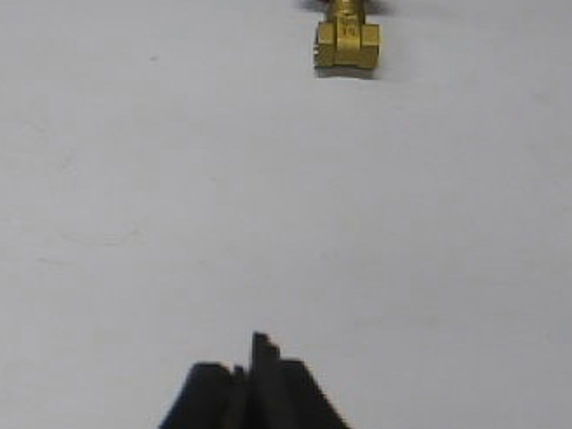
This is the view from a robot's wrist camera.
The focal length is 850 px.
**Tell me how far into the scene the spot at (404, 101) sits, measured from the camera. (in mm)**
467 mm

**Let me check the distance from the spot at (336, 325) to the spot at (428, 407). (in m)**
0.052 m

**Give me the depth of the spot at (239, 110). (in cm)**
45.4 cm

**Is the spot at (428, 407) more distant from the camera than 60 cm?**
no

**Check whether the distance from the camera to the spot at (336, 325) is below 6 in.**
no

